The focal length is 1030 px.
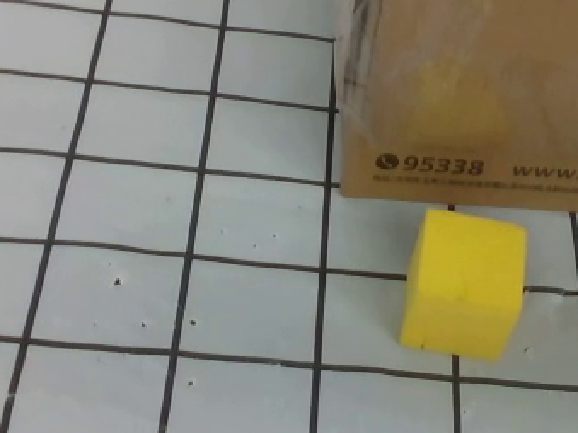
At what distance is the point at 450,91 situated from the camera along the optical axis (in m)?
0.342

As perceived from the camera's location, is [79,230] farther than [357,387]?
Yes

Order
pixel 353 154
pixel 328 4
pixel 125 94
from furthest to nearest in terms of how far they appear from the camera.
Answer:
pixel 328 4 > pixel 125 94 > pixel 353 154

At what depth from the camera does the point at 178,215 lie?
392 millimetres

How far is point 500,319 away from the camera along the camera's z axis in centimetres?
33.8

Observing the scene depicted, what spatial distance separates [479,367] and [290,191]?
0.102m

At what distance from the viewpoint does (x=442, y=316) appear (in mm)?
342

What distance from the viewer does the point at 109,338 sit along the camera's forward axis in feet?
1.172

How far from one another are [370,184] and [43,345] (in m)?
0.132

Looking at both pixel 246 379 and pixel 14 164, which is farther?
pixel 14 164

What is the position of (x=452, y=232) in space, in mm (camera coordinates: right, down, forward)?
(56, 5, 347)

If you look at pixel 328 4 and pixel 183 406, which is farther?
pixel 328 4

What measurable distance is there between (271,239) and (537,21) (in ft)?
0.428

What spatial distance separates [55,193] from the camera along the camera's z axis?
395mm

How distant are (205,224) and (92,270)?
4.5 cm

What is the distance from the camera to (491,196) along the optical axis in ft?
1.297

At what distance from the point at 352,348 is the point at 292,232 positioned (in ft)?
0.179

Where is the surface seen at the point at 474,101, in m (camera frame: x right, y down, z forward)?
(0.063, -0.039, 0.346)

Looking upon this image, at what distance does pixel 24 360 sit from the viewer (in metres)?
0.350

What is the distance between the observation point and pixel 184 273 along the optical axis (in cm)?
37.6

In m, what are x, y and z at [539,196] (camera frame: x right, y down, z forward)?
(0.097, -0.008, 0.394)

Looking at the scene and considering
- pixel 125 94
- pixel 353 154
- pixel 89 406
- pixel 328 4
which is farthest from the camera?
pixel 328 4

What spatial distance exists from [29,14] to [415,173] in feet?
0.601
